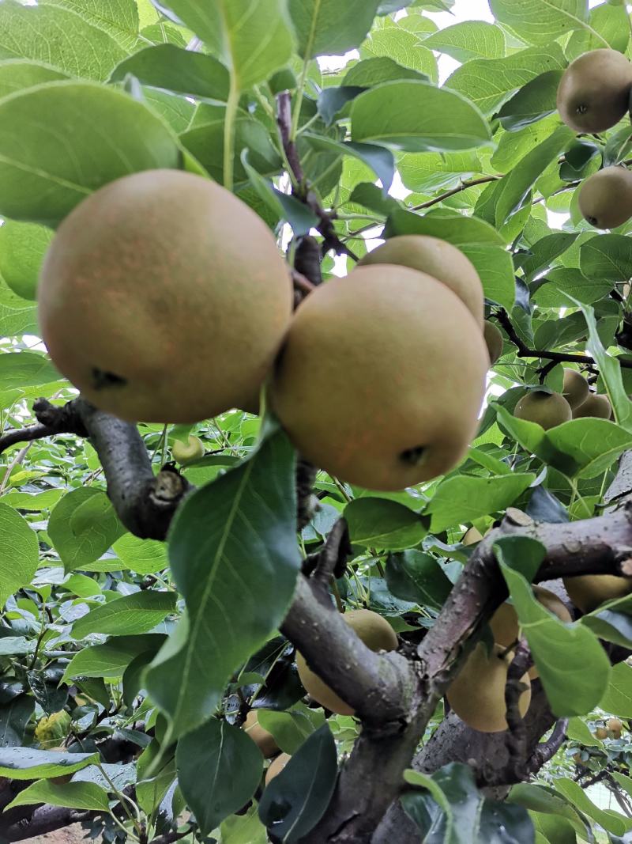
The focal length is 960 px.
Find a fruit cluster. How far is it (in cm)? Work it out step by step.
Location: (235, 329)
Opposite edges: (46, 265), (480, 393)
Size in the image = √((480 − 46)² + (393 − 265)²) = 452 px
Physical size ≈ 14.9 cm
Depth = focal length × physical size ÷ size in the image = 960 × 14.9 ÷ 452 = 31.6 cm
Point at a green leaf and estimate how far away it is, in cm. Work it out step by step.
Location: (227, 573)
Opposite edges: (176, 735), (277, 431)
Size in the image = √((277 − 176)² + (735 − 431)²) = 320 px
Physical size ≈ 11.4 cm
Depth = focal length × physical size ÷ size in the image = 960 × 11.4 ÷ 320 = 34.2 cm
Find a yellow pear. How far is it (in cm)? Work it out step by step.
Location: (164, 299)
Opposite edges: (84, 200), (245, 400)
Size in the image = √((245 − 84)² + (400 − 200)²) = 257 px
Physical size ≈ 8.0 cm
Depth = focal length × physical size ÷ size in the image = 960 × 8.0 ÷ 257 = 29.9 cm
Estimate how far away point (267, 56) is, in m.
0.36
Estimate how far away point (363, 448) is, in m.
0.32
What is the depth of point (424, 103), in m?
0.41
